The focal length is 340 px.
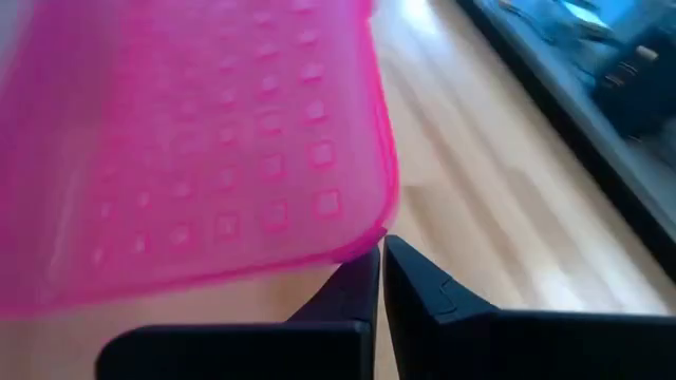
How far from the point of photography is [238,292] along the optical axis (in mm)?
150

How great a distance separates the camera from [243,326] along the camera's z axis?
1.42 inches

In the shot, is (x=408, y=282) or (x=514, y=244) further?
(x=514, y=244)

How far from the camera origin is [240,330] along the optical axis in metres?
0.036

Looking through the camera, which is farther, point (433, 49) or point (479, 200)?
point (433, 49)

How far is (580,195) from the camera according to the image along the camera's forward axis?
0.275m

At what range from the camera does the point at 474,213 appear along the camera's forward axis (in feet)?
0.738

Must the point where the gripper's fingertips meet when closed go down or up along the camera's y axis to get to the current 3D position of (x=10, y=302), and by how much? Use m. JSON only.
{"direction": "down", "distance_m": 0.021}

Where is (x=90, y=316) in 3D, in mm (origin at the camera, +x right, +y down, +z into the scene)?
(-96, 46, 127)

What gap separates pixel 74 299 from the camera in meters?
0.124

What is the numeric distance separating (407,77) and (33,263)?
0.857ft

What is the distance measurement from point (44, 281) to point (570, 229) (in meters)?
0.303

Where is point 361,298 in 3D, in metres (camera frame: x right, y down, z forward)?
(0.003, 0.020, 0.066)

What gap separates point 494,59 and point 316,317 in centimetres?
37.5

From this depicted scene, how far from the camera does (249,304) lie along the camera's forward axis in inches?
5.86

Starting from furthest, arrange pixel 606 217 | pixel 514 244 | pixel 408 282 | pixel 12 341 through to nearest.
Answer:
1. pixel 606 217
2. pixel 514 244
3. pixel 12 341
4. pixel 408 282

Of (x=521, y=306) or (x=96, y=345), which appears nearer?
(x=96, y=345)

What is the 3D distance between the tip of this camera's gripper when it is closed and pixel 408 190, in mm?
113

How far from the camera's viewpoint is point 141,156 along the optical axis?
0.144 metres

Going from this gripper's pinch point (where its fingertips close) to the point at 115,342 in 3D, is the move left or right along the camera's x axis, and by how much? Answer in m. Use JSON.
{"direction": "left", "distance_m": 0.035}

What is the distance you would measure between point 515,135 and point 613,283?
5.16 inches

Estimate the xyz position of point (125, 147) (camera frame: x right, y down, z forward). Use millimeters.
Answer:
(-95, -19, 147)

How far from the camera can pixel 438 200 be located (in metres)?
0.221

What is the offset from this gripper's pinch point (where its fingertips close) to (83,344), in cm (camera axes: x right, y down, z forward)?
(-10.5, 3.7, 1.4)

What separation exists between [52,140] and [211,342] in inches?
6.56

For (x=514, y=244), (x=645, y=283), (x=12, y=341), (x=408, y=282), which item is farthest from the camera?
(x=645, y=283)

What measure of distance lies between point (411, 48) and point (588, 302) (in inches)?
9.59
